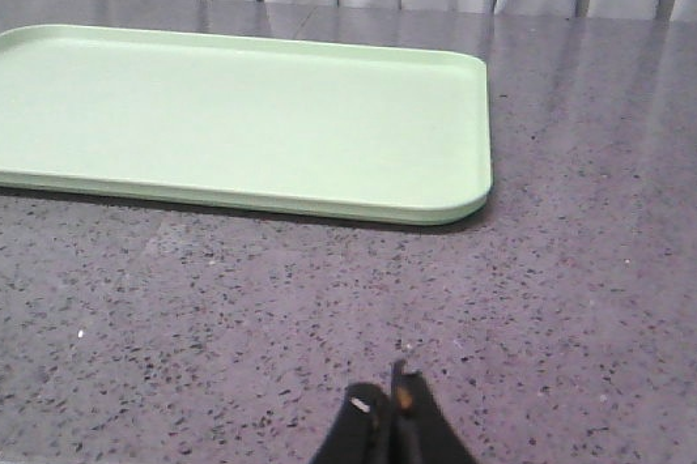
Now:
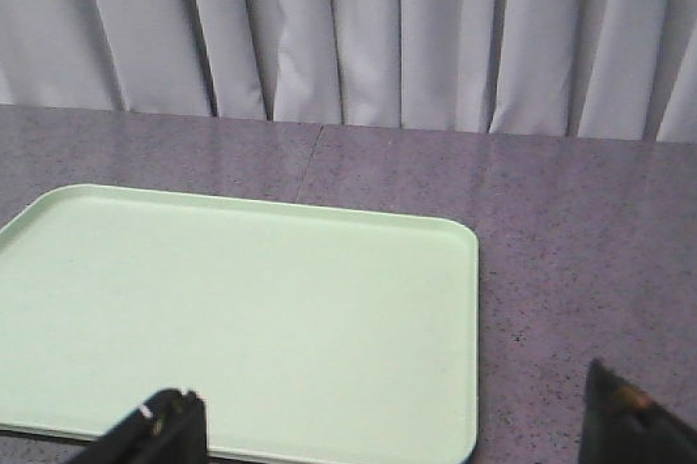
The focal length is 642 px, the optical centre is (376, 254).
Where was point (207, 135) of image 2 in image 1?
[193, 9]
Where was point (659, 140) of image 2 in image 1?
[673, 20]
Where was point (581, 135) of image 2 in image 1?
[590, 15]
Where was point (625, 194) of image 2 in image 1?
[642, 51]
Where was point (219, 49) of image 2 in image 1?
out of view
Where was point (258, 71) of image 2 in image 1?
out of view
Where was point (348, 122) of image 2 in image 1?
[343, 4]
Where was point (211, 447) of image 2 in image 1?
[185, 191]
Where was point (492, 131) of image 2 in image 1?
[497, 11]
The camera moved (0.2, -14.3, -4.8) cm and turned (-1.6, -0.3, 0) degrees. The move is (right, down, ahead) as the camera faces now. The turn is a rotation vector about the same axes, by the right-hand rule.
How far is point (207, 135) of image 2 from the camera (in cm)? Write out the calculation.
In image 1: (193, 9)
Lens distortion: small
Without the rotation = (193, 9) rotated by (1.6, 0.3, 0) degrees = (195, -11)
Parallax in y = -11 − 135 = -146 px
Pixels from centre = -11 − 254 = -265 px
Depth = (focal length × move down − pixels from centre × move ahead) / parallax = (642 × (-14.3) − (-265) × (-4.8)) / (-146) = (-9180.6 − 1272) / (-146) = -10452.6 / (-146) = 71.6 cm
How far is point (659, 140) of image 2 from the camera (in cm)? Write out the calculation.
In image 1: (673, 20)
Lens distortion: small
Without the rotation = (673, 20) rotated by (1.6, 0.3, 0) degrees = (680, -1)
Parallax in y = -1 − 140 = -141 px
Pixels from centre = -1 − 254 = -255 px
Depth = (focal length × move down − pixels from centre × move ahead) / parallax = (642 × (-14.3) − (-255) × (-4.8)) / (-141) = (-9180.6 − 1224) / (-141) = -10404.6 / (-141) = 73.8 cm
